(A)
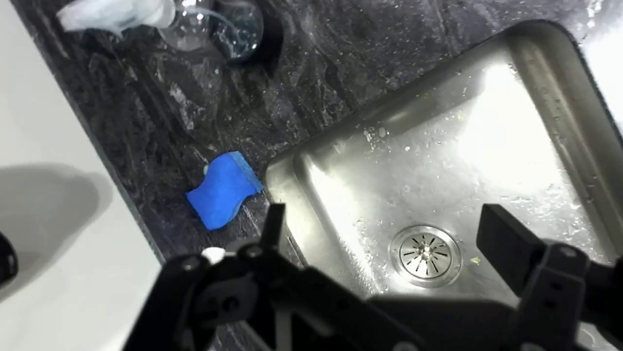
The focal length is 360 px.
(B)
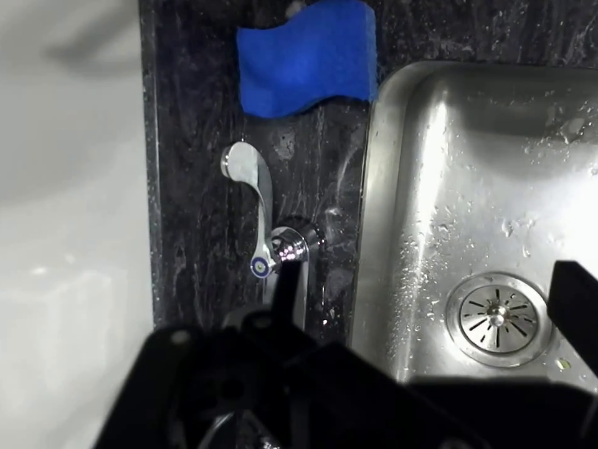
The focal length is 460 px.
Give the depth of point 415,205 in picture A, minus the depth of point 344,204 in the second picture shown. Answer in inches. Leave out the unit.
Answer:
7.6
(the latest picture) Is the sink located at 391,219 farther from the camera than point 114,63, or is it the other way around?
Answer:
sink located at 391,219
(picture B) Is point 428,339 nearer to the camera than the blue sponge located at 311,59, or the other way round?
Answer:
blue sponge located at 311,59
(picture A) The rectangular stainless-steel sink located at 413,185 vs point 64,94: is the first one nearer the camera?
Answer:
no
